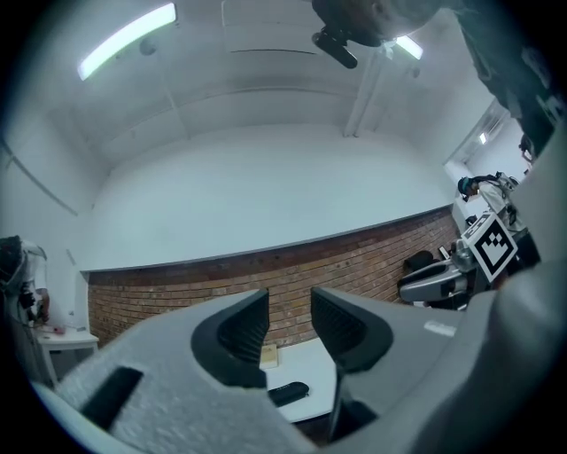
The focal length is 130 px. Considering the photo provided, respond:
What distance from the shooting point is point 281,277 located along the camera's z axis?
0.927 metres

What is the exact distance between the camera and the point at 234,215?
95.0 cm

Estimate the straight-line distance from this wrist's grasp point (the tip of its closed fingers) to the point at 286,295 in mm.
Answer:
879

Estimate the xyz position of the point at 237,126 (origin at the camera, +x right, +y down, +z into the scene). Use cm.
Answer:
(-66.8, -134.4, 150.6)

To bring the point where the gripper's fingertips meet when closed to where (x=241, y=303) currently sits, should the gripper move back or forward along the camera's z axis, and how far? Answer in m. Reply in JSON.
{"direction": "back", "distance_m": 0.039}

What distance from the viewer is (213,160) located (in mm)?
1192

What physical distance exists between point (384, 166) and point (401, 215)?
0.745m

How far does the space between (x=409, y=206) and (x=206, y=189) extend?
2.053m

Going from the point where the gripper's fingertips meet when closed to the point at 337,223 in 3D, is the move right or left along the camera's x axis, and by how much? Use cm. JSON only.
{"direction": "right", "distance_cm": 38.0}

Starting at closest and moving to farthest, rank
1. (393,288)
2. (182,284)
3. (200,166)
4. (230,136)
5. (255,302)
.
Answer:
(255,302) < (182,284) < (393,288) < (200,166) < (230,136)

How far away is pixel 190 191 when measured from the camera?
1.017 m

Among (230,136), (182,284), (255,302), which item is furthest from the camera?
(230,136)

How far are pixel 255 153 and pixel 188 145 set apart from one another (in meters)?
0.950

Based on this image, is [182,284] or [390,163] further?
[390,163]

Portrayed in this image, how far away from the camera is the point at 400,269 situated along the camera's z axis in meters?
1.004

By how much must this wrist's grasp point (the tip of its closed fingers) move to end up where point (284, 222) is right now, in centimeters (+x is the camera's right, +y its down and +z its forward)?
(-2.6, -7.9, 84.8)

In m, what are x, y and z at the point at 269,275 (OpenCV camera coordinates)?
(-0.126, 0.359, 0.927)

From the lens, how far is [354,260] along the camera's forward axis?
1021mm

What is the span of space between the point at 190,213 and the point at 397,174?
231.2 cm

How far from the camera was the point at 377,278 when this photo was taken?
95.9 cm

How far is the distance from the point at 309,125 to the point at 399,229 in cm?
177.5

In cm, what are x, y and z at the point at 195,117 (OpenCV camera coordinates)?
(-116.3, -137.0, 121.6)

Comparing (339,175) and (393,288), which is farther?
(339,175)

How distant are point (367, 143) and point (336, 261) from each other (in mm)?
1790

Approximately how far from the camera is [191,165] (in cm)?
115.6

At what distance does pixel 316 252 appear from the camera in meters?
1.029
